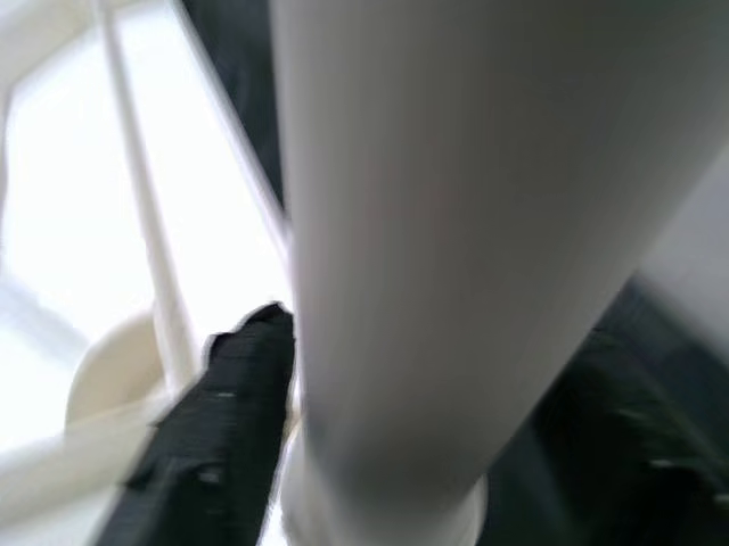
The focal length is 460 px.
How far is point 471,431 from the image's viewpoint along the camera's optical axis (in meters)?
0.062

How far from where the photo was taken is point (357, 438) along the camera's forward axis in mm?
67

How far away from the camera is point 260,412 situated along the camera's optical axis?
6.7cm

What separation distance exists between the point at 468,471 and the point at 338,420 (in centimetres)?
2.2

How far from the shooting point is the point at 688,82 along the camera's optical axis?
0.042 metres

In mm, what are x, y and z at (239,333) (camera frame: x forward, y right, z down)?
(81, -22, 12)

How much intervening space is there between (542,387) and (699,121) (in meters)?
0.039

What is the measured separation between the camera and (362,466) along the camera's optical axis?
7.1 cm

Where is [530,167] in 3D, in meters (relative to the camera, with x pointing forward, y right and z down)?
(0.044, 0.016, -0.009)

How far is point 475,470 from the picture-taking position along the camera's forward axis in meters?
0.071

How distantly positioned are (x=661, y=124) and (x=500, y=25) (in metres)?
0.019

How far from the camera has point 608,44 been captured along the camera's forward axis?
0.040 m

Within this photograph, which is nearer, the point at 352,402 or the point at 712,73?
the point at 712,73

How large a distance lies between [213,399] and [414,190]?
1.67 inches

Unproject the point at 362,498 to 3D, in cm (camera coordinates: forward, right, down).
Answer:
(7.6, -0.1, 3.9)

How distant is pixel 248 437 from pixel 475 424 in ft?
0.104

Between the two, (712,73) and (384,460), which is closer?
(712,73)

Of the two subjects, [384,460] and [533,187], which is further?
[384,460]

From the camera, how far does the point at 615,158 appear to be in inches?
1.77

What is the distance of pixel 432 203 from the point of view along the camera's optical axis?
1.86 inches

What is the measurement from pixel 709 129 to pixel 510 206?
0.071ft
